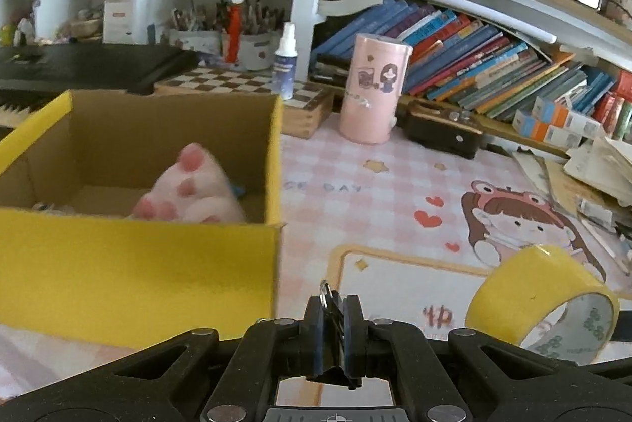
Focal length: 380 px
Compared to the pink plush paw, is the keyboard located at (35, 68) more to the left or to the right in this photo?
[a] right
[b] left
=> b
Versus the pink cylinder, is the keyboard located at (35, 68) further right or further left in the image?
[a] left
[b] right
=> a
Find the keyboard located at (35, 68) in the image. Is the spray bottle to the right or left of it?
[a] left
[b] right
=> b
If the robot picked up the yellow cardboard box located at (125, 269), would it need to carry it left or right to reach the spray bottle?
[a] left
[b] right
=> b
To drag the keyboard located at (35, 68) across to the pink plush paw, does it go up or down in the image?
[a] down
[b] up
=> a
With respect to the camera, is the pink plush paw moved farther or closer when it's brought to the yellow cardboard box located at (125, 269)?
[a] closer
[b] farther
=> a
